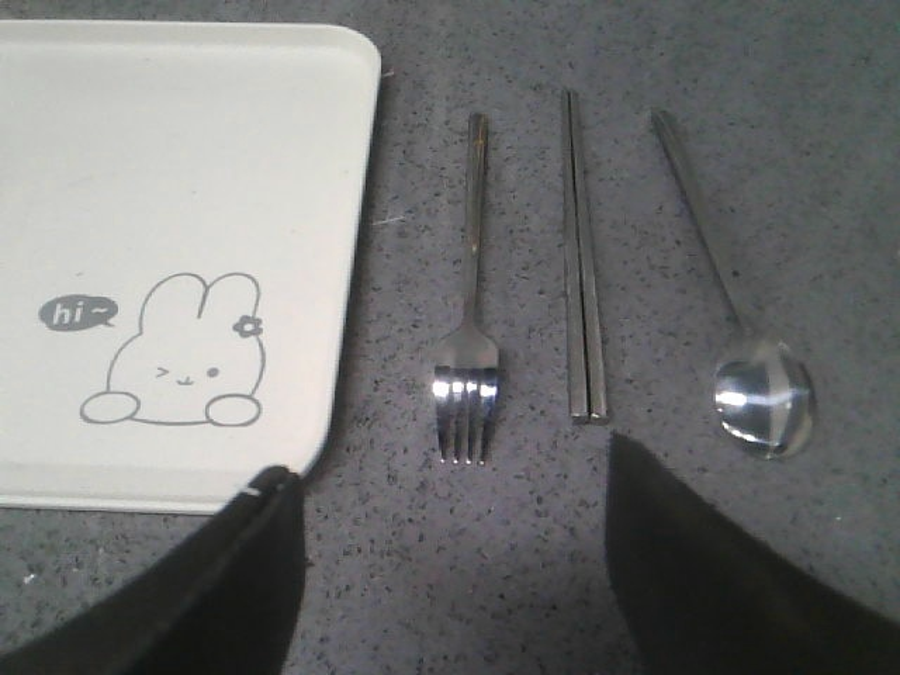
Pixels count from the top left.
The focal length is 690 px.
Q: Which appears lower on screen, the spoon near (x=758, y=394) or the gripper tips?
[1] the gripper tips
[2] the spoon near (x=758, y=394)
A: [1] the gripper tips
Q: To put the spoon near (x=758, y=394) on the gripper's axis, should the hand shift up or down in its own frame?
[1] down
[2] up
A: [1] down
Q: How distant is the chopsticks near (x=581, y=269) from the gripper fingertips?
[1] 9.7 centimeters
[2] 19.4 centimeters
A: [2] 19.4 centimeters
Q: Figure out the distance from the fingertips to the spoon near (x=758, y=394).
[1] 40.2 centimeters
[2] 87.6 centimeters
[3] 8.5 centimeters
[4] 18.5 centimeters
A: [4] 18.5 centimeters
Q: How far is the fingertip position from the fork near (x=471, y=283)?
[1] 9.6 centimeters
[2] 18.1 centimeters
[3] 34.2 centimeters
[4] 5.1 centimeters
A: [2] 18.1 centimeters
